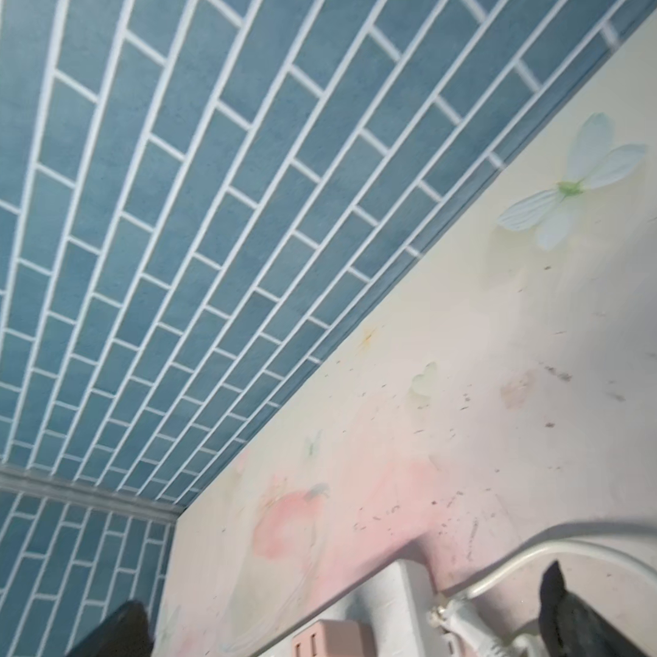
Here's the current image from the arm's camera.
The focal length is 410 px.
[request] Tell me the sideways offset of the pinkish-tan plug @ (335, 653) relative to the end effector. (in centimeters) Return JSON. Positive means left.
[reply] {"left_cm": 0.4}
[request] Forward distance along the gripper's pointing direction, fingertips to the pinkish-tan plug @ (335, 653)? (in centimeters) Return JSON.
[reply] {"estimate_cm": 10.8}
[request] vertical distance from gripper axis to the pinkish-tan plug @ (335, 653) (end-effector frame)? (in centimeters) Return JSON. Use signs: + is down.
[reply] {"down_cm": 18.9}
